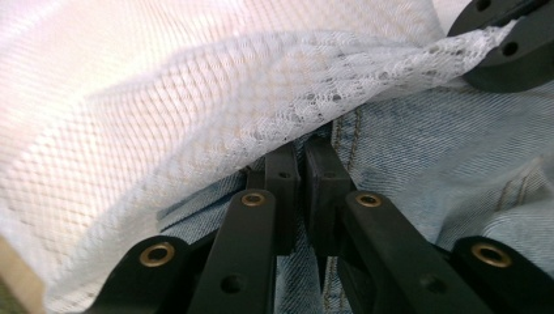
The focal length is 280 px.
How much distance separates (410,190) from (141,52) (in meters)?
0.20

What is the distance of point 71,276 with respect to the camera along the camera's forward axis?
123 mm

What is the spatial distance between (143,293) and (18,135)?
20.9cm

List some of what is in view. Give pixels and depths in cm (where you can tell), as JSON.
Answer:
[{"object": "mesh bag", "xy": [196, 111]}, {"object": "denim", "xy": [418, 157], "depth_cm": 11.7}]

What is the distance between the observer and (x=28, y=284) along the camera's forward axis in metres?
0.17

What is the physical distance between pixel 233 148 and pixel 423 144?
3.10 inches

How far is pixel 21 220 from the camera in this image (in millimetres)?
174

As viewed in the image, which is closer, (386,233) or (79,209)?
(386,233)

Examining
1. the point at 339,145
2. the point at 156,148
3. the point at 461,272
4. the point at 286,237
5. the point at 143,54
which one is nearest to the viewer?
the point at 461,272

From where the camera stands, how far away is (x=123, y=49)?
0.21 meters

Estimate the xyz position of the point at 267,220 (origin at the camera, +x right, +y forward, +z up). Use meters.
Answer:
(-0.002, 0.066, -0.015)

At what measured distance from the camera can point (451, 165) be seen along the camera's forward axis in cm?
12.0

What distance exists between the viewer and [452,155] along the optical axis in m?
0.12

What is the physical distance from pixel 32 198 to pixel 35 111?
0.07m

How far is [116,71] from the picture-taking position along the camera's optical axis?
205mm

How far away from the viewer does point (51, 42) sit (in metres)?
0.22

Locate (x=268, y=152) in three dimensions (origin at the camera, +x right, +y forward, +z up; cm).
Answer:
(-0.2, 9.7, 0.1)

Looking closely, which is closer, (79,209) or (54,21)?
(79,209)
